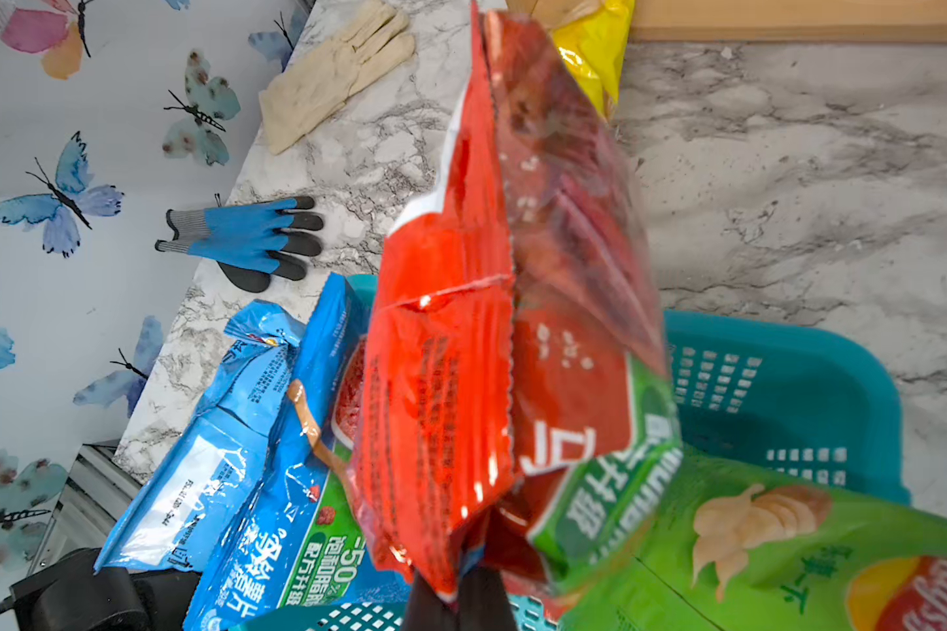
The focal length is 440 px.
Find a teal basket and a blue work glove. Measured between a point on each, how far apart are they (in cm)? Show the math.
Teal basket: pixel (788, 401), depth: about 25.2 cm
Blue work glove: pixel (247, 238), depth: about 54.0 cm
Gap in the image plane: about 46.2 cm
Depth gap = 54.0 - 25.2 = 28.8 cm
Distance = sqrt(gap in the image plane^2 + depth gap^2) = sqrt(46.2^2 + 28.8^2) = 54.4 cm
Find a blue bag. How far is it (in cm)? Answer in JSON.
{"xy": [169, 529], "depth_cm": 23.3}
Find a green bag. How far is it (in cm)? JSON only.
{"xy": [857, 609], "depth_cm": 13.6}
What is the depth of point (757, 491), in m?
0.192
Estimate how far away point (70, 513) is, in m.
0.563
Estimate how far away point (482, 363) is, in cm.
7.1
